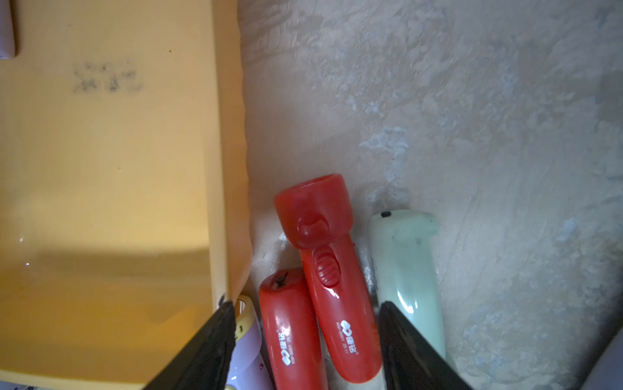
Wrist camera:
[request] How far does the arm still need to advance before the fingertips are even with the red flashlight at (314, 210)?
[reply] 4.2 cm
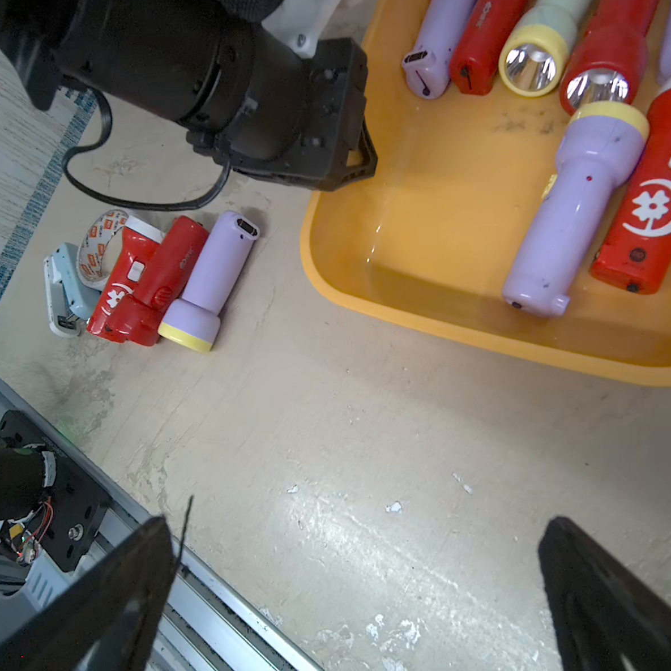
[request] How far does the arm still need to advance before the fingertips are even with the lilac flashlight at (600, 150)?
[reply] 19.0 cm
